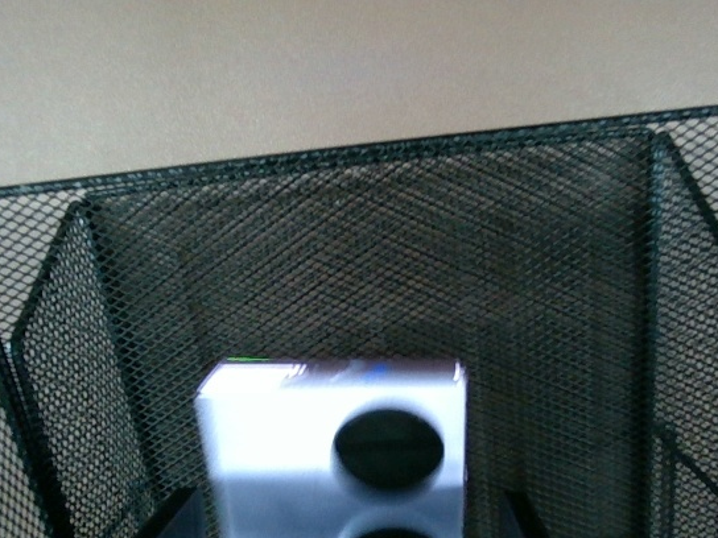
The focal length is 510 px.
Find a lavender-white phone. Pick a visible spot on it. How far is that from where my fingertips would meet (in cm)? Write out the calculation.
Where the fingertips would meet: pixel (356, 504), depth: about 16.4 cm
Lavender-white phone: pixel (334, 487), depth: about 15.1 cm
Forward = object depth - fingertip depth = 15.1 - 16.4 = -1.3 cm
Right of the fingertips: about -0.6 cm
Down from the fingertips: about -1.0 cm
Total distance = sqrt(forward^2 + right^2 + down^2) = sqrt((-1.3)^2 + (-0.6)^2 + (-1.0)^2) = 1.7 cm
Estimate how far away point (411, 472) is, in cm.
14.9
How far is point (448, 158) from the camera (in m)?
0.211
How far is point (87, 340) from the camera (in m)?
0.208
